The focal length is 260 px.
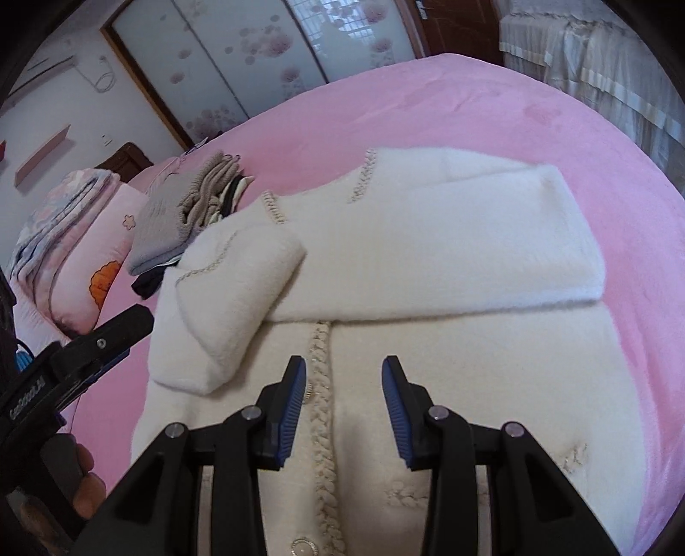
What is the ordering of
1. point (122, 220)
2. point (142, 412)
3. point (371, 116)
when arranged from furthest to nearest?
point (122, 220) → point (371, 116) → point (142, 412)

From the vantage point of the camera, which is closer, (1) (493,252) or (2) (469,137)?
(1) (493,252)

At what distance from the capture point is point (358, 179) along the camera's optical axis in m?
0.339

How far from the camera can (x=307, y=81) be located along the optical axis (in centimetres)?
144.9

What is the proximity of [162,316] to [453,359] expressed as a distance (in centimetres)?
37.9

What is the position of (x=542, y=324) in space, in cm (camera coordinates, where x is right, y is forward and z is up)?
(15.2, 15.7, -2.3)

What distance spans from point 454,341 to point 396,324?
49 millimetres

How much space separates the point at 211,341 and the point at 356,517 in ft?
0.640

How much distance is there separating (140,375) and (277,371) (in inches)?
11.31

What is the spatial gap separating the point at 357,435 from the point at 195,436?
130 millimetres

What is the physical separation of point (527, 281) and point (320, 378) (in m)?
0.186

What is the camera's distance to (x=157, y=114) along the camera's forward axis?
141.4 cm

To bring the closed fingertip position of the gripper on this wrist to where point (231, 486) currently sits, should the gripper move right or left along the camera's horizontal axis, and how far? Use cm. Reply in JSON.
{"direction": "left", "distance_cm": 2.6}

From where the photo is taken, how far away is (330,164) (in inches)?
16.64

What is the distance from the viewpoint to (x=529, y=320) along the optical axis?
0.536ft

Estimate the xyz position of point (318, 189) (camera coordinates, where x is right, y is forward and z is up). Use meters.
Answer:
(-0.036, 0.365, 0.156)

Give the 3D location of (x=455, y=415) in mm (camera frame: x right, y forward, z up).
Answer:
(36, 73, -39)

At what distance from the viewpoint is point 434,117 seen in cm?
40.3

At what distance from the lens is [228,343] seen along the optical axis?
22.5 centimetres

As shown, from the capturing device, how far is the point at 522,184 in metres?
0.223

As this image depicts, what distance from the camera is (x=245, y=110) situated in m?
1.616

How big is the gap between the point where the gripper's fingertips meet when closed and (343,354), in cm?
7.9

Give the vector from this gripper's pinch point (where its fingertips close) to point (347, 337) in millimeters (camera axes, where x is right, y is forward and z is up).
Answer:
(3, 85, 1)

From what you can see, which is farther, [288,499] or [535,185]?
[535,185]

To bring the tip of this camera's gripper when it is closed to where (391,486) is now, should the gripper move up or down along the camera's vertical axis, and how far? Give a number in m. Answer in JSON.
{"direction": "down", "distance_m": 0.089}

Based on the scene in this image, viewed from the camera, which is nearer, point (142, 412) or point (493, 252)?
point (493, 252)

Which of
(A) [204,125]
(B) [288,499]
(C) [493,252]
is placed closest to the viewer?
(B) [288,499]
